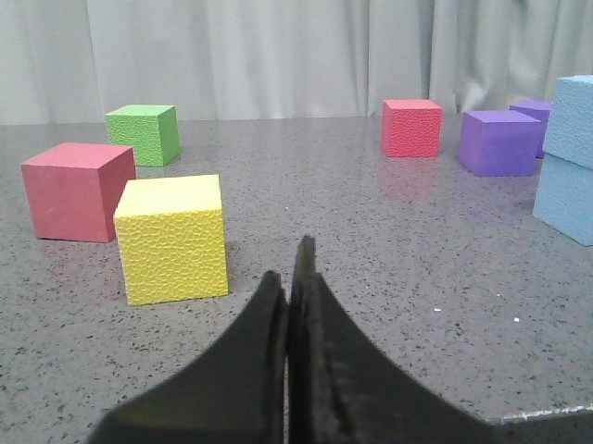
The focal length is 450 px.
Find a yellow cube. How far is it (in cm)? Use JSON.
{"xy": [170, 226], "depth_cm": 26.2}
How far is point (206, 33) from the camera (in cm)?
71.9
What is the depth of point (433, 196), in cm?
43.9
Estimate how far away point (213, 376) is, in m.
0.070
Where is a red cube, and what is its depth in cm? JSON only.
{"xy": [75, 180], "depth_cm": 33.5}
